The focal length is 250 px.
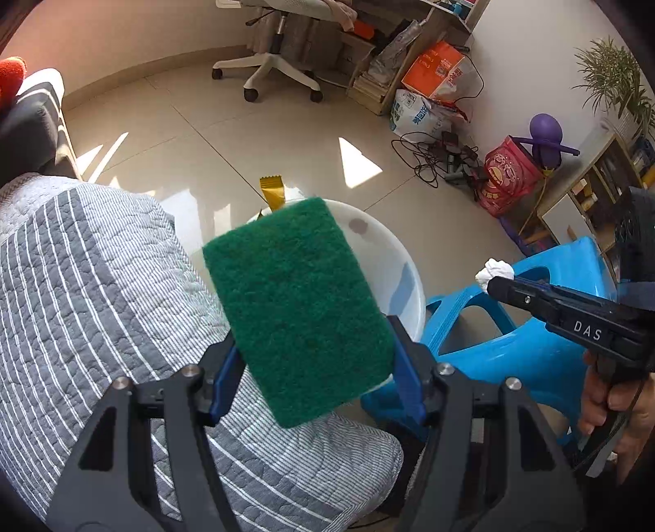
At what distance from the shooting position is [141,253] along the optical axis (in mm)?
208

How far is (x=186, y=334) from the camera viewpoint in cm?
18.8

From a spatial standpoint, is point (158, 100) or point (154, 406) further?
point (158, 100)

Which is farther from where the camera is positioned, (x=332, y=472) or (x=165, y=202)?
(x=165, y=202)

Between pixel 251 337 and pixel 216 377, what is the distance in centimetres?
2.3

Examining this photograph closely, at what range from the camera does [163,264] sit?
0.718 feet

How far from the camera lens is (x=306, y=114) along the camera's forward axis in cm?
93.4

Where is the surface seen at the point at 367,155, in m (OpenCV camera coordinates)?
(0.193, -0.389, 0.889)

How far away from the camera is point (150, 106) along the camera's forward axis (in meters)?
0.73

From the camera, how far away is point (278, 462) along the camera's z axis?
0.503ft

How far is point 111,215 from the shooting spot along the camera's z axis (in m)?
0.21

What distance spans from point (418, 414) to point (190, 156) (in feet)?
2.62

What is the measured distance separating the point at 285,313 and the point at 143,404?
65mm

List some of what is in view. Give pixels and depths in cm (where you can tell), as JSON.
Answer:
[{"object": "sponge", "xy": [299, 307], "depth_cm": 9.6}, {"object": "striped quilt", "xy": [82, 294]}]

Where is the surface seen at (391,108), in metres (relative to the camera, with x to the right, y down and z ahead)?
(0.404, -0.796, 1.130)

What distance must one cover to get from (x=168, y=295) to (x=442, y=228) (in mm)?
855

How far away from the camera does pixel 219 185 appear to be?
624mm

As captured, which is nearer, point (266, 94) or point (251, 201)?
point (251, 201)
